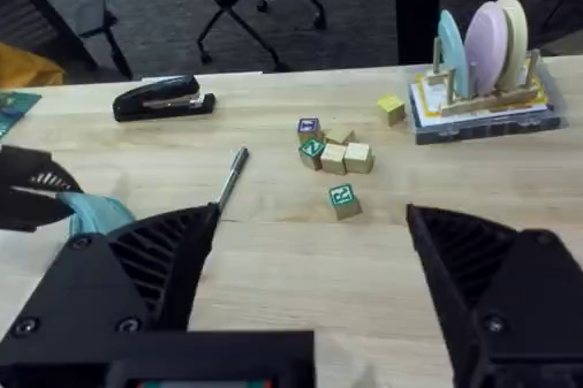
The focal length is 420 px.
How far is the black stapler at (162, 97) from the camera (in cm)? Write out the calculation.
Physical span: about 6.6 cm
Edges: (161, 80), (165, 117)
Apparent span = sqrt((165 - 161)^2 + (117 - 80)^2) = 37 px
Depth = focal length * physical span / apparent span = 420 * 6.6 / 37 = 74.9 cm
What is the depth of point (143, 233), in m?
0.155
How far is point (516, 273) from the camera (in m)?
0.123
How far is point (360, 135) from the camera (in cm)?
62.8
